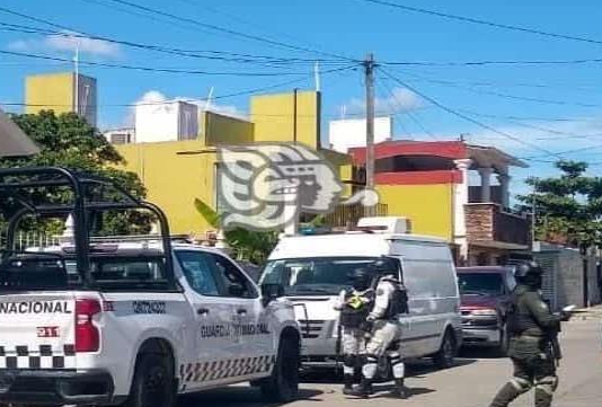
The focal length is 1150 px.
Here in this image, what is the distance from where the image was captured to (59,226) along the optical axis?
22940 millimetres

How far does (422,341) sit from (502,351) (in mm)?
5175

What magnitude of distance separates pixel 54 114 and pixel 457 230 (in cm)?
1579

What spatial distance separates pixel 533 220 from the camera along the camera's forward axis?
5457 cm

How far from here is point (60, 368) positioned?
9.81 metres

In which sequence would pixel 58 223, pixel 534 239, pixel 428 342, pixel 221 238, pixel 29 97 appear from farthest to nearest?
1. pixel 534 239
2. pixel 29 97
3. pixel 221 238
4. pixel 58 223
5. pixel 428 342

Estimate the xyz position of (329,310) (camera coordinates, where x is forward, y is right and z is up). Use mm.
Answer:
(15699, 391, -1458)

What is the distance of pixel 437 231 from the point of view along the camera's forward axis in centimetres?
4054

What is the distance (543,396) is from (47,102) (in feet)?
91.6

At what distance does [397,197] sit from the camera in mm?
40707

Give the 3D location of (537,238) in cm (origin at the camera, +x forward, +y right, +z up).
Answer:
(5506, 1128, -167)

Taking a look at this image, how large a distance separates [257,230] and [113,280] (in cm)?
1783

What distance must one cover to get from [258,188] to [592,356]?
41.3 feet

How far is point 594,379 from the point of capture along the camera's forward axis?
56.9 feet

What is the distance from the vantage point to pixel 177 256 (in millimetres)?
11887

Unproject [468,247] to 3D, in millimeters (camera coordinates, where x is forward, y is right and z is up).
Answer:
(41091, 5970, -1567)

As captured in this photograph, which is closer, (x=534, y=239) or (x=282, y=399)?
(x=282, y=399)

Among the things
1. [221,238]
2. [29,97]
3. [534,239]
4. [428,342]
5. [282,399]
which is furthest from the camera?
[534,239]

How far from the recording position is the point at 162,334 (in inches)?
425

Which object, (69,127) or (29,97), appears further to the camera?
(29,97)

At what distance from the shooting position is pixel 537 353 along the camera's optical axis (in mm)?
11411

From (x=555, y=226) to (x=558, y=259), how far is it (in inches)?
376

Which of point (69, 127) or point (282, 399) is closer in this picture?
point (282, 399)
